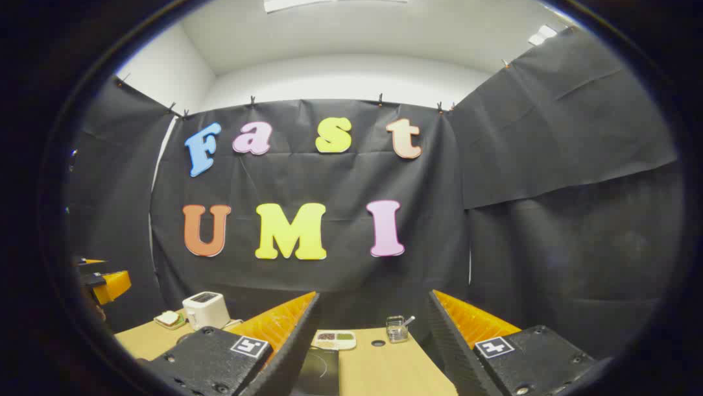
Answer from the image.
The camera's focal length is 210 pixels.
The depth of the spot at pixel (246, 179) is 1.075 m.
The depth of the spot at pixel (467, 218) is 0.956 m.
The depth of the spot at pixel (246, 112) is 1.216 m.
